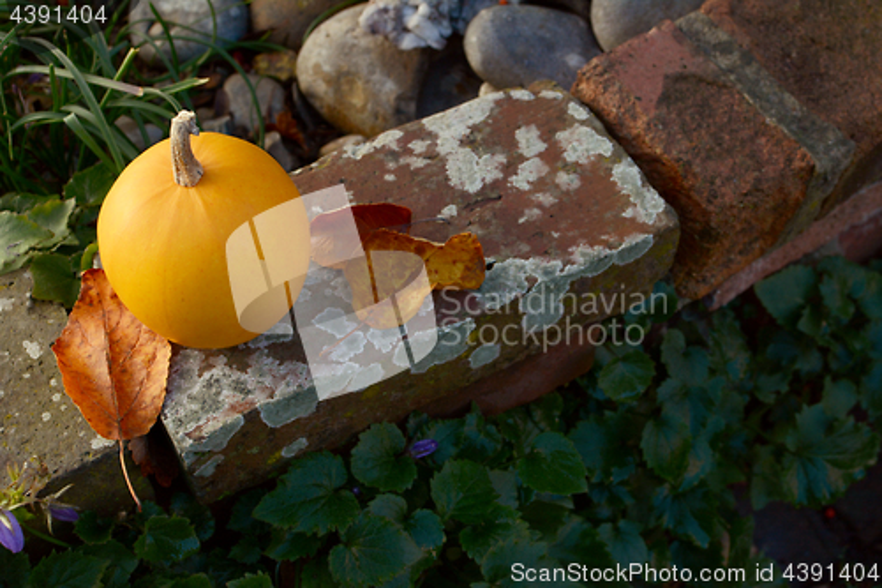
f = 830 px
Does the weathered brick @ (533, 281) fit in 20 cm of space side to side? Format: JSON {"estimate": true}
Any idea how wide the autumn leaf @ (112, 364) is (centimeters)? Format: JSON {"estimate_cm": 3.9}
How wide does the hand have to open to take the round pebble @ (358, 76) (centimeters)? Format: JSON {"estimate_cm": 7.1}
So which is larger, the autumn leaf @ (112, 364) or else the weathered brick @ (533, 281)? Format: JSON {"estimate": "weathered brick"}
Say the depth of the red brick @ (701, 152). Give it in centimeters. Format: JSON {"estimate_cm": 34.2}
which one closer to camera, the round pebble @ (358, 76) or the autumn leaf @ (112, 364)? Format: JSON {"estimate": "autumn leaf"}
